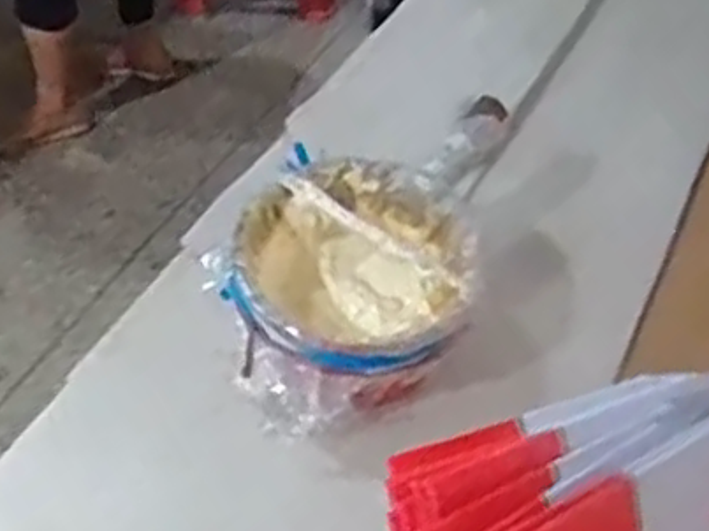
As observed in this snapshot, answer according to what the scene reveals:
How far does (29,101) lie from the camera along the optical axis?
2.011m

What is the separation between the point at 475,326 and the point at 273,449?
189 mm

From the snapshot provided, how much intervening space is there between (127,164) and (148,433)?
1.347 m

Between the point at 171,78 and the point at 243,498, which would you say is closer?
the point at 243,498

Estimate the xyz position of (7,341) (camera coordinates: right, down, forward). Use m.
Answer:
(-0.552, 0.122, 1.663)

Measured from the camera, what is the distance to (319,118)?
3.357 feet

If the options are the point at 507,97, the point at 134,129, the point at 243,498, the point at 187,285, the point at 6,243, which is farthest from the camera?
the point at 134,129

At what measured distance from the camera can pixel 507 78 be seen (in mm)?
1051

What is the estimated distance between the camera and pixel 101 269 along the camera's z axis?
74.24 inches

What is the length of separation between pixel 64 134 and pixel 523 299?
1.392 meters

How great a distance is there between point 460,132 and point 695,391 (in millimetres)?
557

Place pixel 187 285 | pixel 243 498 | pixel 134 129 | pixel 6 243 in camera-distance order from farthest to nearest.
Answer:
pixel 134 129
pixel 6 243
pixel 187 285
pixel 243 498

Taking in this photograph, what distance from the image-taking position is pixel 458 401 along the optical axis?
0.783m

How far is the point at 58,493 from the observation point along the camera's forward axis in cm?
73.2

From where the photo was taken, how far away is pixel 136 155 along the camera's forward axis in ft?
6.687

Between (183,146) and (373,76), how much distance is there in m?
1.105

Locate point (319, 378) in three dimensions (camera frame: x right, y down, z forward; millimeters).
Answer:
(-25, 80, 741)

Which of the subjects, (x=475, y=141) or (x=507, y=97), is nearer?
(x=475, y=141)

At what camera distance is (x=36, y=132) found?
2.018 metres

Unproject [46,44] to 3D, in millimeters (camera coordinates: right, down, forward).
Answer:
(-551, -396, 1862)

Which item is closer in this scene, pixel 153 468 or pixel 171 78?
pixel 153 468

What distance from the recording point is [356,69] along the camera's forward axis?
102.1cm

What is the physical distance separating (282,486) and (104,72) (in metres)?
1.515
